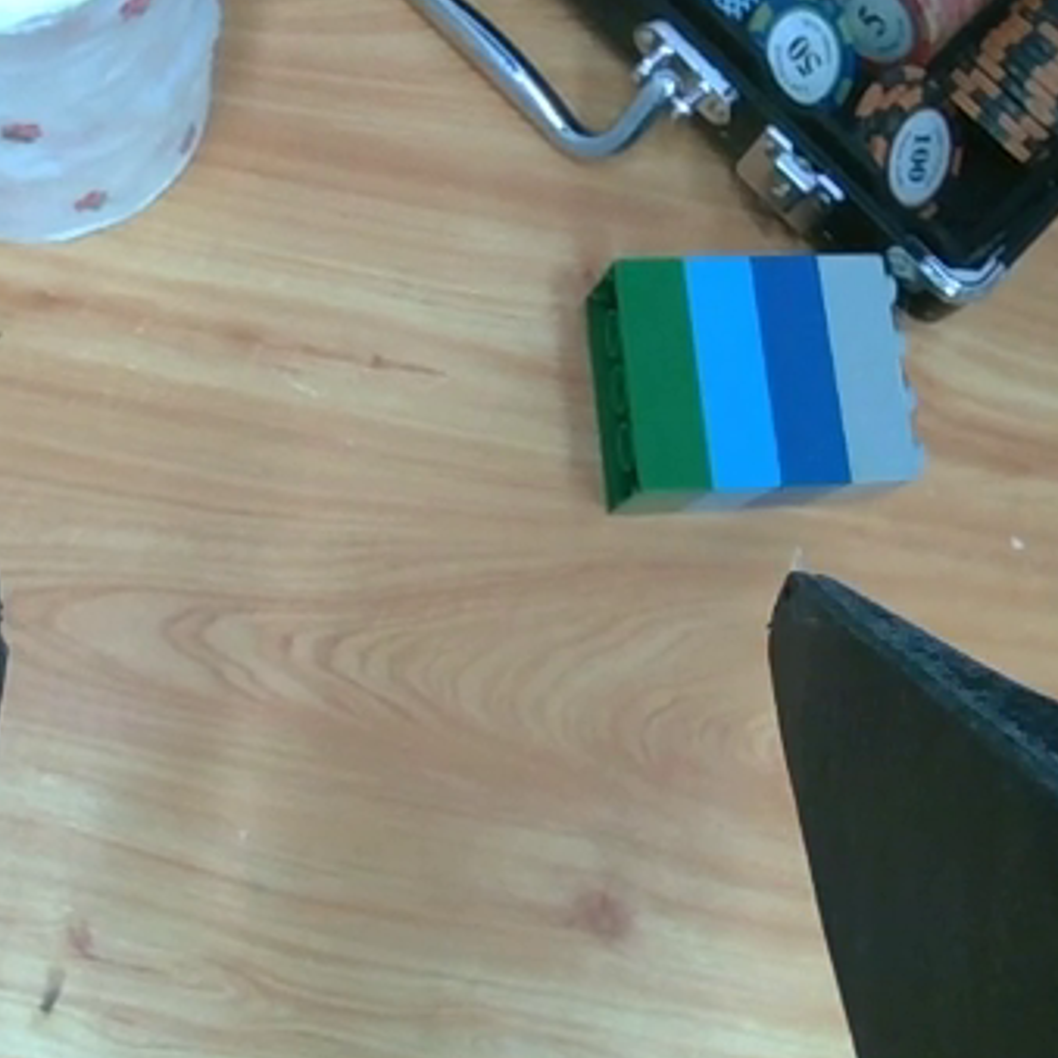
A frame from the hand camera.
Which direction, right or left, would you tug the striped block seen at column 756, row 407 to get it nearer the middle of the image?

left

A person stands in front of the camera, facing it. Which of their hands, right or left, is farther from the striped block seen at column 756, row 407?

right

